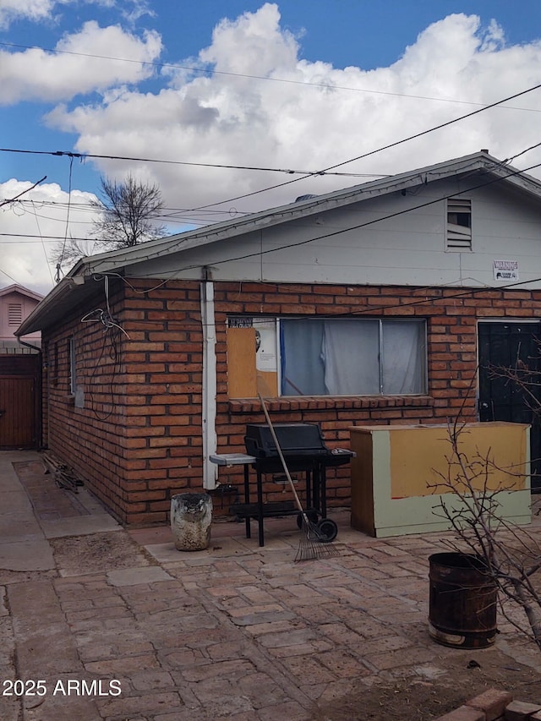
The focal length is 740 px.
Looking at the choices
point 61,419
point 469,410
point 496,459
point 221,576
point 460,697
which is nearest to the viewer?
point 460,697

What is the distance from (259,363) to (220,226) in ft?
5.82

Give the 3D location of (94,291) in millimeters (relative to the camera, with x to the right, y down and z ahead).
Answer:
(-2371, -933, 9891)

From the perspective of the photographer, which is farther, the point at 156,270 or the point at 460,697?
the point at 156,270

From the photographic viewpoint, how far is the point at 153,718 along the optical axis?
377cm

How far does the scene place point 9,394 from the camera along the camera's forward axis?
19281mm

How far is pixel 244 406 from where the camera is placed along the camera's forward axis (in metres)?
8.58

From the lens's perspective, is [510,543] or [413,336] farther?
[413,336]

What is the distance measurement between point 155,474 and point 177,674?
162 inches

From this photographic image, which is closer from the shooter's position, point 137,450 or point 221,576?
point 221,576

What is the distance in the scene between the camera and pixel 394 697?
3973 millimetres

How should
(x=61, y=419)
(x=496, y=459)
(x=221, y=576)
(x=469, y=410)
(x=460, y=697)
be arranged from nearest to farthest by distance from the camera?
(x=460, y=697)
(x=221, y=576)
(x=496, y=459)
(x=469, y=410)
(x=61, y=419)

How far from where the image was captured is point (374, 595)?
226 inches

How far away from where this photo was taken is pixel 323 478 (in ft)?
25.3

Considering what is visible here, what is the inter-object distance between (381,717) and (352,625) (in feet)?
4.37

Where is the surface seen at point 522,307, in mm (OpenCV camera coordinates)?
(3427, -723, 9984)

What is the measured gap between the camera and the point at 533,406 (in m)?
10.1

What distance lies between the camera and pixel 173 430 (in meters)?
8.38

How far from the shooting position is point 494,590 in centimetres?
461

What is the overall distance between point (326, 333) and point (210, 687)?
5738 mm

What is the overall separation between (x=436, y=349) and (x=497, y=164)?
8.04 ft

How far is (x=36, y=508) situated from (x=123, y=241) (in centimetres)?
2350

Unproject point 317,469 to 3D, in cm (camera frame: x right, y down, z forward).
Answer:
(49, 114, 772)
